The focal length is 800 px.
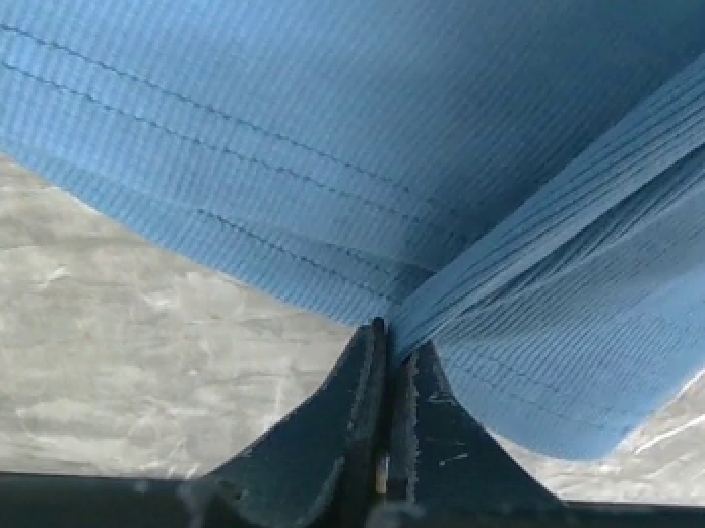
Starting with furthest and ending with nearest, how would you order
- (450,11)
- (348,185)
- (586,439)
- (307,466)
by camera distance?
(586,439) > (348,185) > (450,11) > (307,466)

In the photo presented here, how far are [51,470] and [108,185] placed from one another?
0.115m

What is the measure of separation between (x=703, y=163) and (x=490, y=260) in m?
0.039

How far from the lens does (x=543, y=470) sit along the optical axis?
22.5 centimetres

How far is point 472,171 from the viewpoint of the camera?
136 mm

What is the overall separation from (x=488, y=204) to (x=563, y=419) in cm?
6.3

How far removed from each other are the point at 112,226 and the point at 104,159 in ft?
0.100

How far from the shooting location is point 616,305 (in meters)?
0.154

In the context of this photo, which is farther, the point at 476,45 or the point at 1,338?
the point at 1,338

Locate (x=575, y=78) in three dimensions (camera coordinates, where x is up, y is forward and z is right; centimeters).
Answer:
(3.0, 12.3, 3.6)

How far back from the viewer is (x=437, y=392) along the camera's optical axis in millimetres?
109

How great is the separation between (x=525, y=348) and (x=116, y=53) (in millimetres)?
95

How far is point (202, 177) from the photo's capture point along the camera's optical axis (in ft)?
0.434

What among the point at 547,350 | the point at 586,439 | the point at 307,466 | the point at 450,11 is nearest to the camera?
the point at 307,466

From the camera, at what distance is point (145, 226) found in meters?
0.143

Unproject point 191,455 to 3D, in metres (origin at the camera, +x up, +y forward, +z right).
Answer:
(-0.051, 0.217, -0.042)

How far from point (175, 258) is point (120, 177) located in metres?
0.035

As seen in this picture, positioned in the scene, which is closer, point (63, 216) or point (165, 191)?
point (165, 191)

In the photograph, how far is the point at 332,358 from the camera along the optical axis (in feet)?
0.612

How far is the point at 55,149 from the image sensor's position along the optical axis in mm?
126

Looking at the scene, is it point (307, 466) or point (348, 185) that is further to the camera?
point (348, 185)

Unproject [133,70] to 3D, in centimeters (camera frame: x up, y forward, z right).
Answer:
(2.9, 12.2, -3.3)

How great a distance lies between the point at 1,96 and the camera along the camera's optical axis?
0.400 ft
